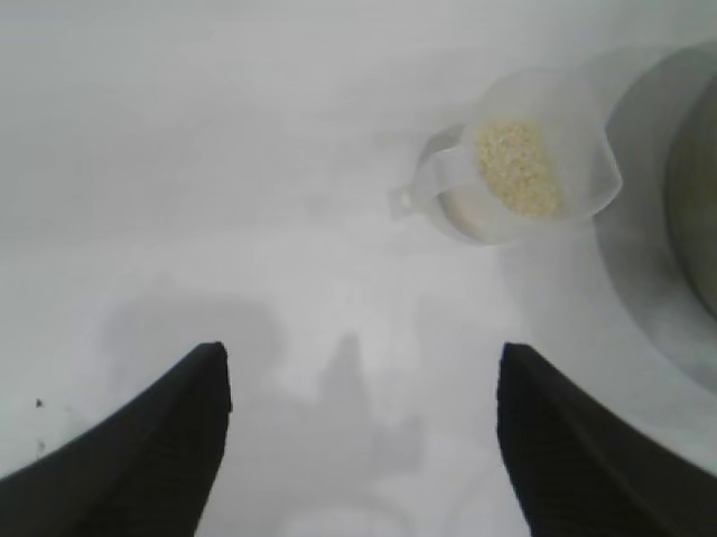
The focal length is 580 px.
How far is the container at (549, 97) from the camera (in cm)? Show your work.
True span: about 10.3 cm
Opposite edges: (407, 196), (602, 127)
Span in pixels = sqrt((602 - 407)^2 + (196 - 127)^2) = 207 px
Depth = focal length * true span / span in pixels = 580 * 10.3 / 207 = 28.9 cm
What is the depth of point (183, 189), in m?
0.30
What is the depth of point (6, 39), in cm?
30.7
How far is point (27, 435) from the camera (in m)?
0.27
